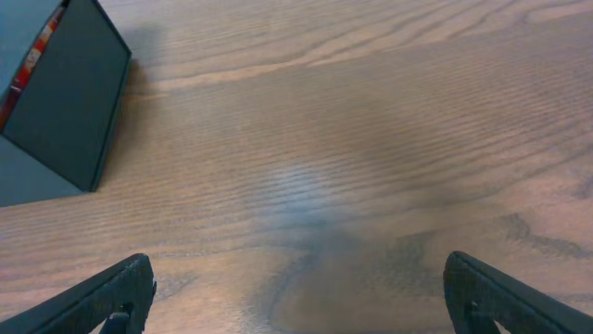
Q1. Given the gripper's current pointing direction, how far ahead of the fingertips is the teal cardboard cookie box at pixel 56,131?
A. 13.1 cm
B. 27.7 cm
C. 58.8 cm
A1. A. 13.1 cm

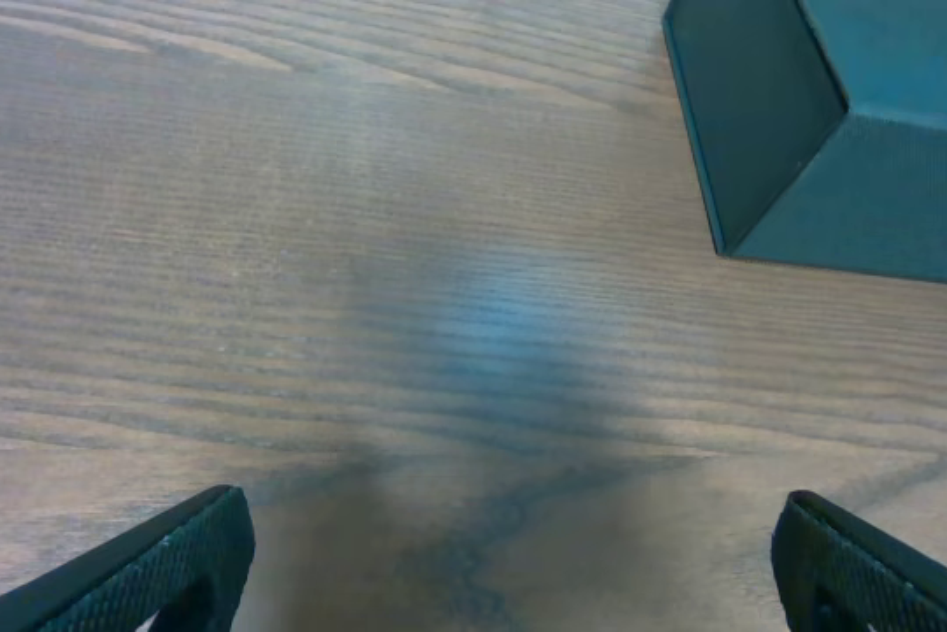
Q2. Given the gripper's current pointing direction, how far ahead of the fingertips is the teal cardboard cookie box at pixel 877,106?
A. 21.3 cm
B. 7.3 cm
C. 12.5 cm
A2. C. 12.5 cm

